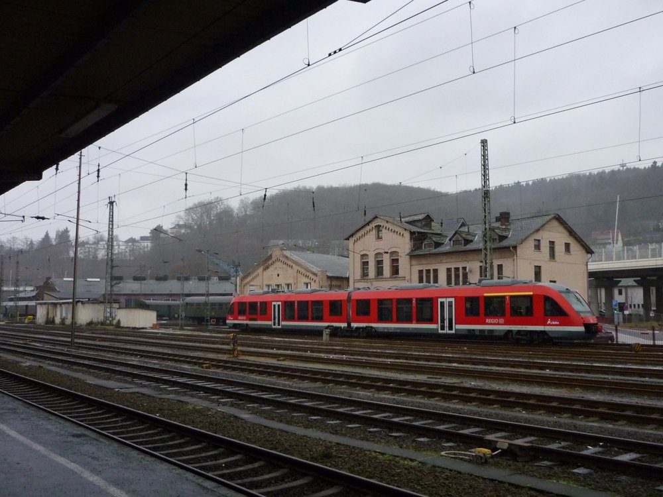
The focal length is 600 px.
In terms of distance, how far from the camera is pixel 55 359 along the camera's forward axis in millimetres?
23078

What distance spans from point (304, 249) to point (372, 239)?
1192 centimetres

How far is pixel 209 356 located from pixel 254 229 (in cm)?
3656

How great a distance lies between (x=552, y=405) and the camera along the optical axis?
11.7 m

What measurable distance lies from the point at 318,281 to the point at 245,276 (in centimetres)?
1189

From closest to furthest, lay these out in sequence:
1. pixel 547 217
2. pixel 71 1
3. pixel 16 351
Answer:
1. pixel 71 1
2. pixel 16 351
3. pixel 547 217

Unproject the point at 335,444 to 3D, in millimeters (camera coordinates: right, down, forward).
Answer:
(54, 2901, 8938)

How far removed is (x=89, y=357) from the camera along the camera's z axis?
23.3 meters

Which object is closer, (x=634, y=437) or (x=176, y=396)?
(x=634, y=437)

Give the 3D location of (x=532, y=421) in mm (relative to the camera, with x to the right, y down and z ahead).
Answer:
(3541, 3049, 10656)

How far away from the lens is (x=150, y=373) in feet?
60.6

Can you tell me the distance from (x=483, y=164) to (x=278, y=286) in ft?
114

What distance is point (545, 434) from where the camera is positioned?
30.4 feet

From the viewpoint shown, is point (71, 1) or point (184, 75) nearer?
point (71, 1)

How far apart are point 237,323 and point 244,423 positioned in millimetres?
33916

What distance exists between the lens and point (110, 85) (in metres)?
10.1

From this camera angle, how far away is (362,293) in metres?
34.8

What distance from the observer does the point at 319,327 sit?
37.3 m

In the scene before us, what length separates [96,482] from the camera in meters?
6.91

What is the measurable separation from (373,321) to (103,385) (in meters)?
19.9

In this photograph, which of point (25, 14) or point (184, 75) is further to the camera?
point (184, 75)

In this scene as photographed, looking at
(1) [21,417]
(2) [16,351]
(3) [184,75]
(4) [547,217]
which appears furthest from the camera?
(4) [547,217]

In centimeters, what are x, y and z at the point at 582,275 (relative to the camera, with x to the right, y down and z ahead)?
(2167, 232, 5212)
